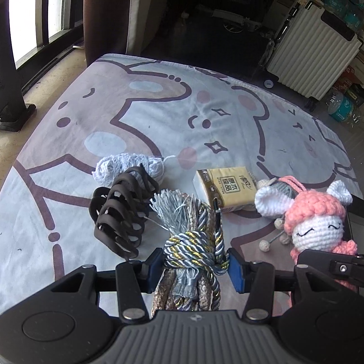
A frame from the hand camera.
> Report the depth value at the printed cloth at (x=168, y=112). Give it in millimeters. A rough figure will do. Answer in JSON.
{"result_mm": 343}
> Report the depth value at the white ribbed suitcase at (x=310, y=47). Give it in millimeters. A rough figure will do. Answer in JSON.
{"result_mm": 671}
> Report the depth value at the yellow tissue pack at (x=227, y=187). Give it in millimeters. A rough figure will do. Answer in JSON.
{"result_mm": 251}
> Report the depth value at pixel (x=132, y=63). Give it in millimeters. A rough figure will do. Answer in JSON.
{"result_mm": 408}
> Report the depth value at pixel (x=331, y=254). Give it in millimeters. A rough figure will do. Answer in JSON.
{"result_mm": 110}
